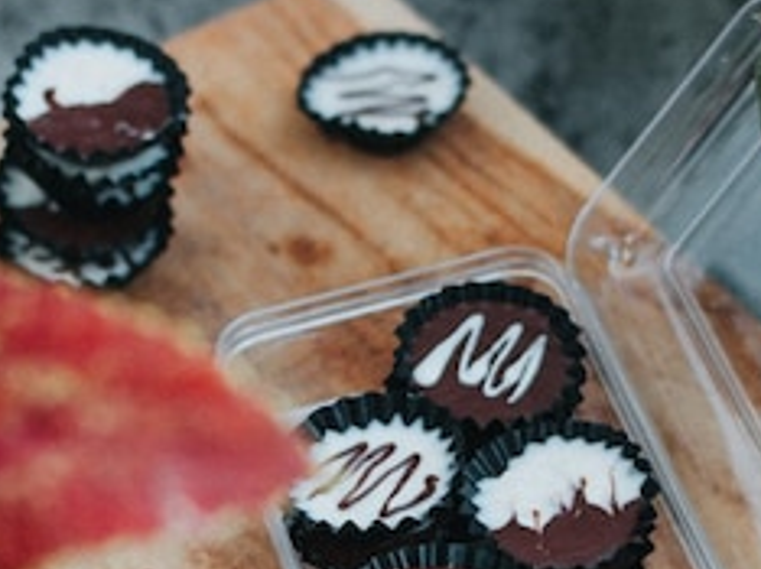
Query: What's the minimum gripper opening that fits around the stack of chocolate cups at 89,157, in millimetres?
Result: 36 millimetres.
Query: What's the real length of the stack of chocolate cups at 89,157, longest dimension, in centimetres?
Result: 5.2 centimetres.
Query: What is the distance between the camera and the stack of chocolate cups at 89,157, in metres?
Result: 0.662 metres.
